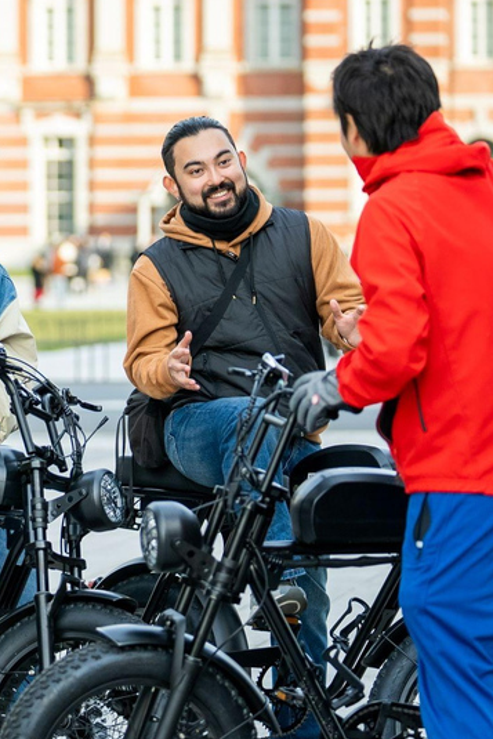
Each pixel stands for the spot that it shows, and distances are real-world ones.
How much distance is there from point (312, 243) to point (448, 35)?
3957 centimetres

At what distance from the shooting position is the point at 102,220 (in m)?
45.4

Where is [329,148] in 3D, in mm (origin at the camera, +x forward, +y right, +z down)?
(43574, 2062, -5499)

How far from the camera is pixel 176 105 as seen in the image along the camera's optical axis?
4500cm

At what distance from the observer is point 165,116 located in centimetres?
4514

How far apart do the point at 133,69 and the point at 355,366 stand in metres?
42.1

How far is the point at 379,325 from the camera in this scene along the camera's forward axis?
347 centimetres

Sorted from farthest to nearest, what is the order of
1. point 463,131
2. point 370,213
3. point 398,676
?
point 463,131
point 398,676
point 370,213

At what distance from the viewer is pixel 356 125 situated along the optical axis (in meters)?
3.65

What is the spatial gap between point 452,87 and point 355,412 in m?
40.5

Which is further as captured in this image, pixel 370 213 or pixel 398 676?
pixel 398 676

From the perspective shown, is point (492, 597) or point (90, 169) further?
point (90, 169)

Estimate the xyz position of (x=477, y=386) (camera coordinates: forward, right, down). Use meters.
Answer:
(3.53, 0.46, 0.03)

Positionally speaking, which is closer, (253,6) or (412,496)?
(412,496)

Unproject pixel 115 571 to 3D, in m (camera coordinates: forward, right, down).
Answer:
(4.80, -0.36, 0.55)

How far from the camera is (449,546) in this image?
11.6 feet

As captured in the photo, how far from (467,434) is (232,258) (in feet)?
4.66

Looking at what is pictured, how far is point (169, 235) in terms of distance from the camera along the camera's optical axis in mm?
4834

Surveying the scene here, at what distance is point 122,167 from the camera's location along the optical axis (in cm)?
4537

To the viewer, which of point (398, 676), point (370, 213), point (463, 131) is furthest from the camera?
point (463, 131)

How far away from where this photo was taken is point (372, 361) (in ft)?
11.4

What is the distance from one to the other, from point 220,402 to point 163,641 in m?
0.96

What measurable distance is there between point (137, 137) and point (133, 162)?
0.65 metres
